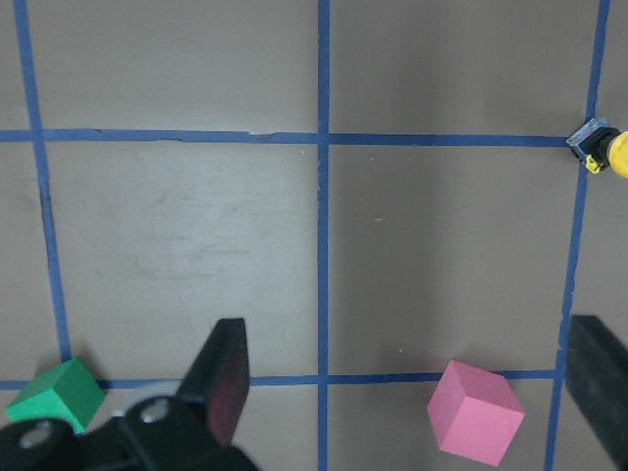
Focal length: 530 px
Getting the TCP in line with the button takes 18 centimeters right and 2 centimeters up.
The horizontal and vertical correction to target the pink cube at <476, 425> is 8 centimeters right and 23 centimeters down.
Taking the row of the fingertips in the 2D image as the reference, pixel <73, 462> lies below it.
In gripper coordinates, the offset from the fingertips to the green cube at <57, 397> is 29 centimeters left, 20 centimeters down and 26 centimeters forward.
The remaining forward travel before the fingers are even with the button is 27 centimeters.
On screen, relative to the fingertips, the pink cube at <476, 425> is lower.
